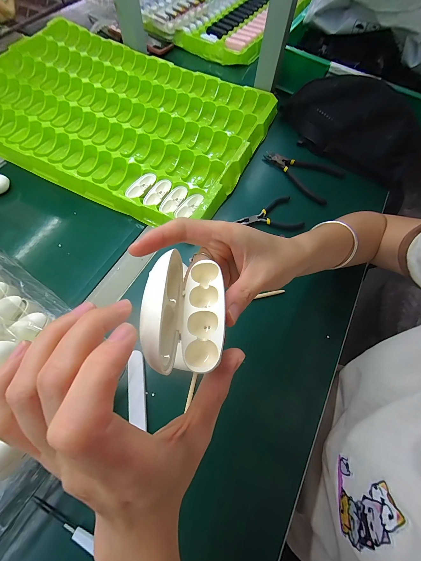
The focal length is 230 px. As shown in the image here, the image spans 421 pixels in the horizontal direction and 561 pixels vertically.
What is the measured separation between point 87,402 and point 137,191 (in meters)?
0.376

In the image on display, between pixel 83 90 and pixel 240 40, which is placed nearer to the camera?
pixel 83 90

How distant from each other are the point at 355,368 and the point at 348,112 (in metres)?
0.443

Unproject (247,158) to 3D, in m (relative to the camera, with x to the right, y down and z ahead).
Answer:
(0.069, -0.229, 0.433)

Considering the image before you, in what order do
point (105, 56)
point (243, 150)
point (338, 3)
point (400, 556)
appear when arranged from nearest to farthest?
point (400, 556) → point (243, 150) → point (338, 3) → point (105, 56)

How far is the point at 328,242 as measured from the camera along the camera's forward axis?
234 millimetres

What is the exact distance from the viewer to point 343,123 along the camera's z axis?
43.4 centimetres

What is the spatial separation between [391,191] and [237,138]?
0.302 metres

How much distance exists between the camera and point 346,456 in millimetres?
212

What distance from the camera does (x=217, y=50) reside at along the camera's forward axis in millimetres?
586

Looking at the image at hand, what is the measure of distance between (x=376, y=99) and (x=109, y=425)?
0.571 m

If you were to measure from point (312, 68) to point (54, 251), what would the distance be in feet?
2.010

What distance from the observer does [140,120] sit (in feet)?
1.620

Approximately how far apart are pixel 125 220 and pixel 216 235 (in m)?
0.275

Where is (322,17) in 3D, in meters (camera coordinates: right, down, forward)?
(0.243, -0.570, 0.500)

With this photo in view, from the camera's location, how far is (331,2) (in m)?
0.480

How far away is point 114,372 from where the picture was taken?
81mm

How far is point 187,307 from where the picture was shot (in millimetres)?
131

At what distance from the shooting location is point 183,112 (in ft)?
1.688

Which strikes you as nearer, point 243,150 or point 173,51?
point 243,150

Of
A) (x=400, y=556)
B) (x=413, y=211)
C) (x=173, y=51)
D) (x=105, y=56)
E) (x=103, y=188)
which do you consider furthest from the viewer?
(x=413, y=211)

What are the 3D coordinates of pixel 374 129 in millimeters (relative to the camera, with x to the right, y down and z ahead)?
(293, -269, 411)

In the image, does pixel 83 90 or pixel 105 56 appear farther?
pixel 105 56
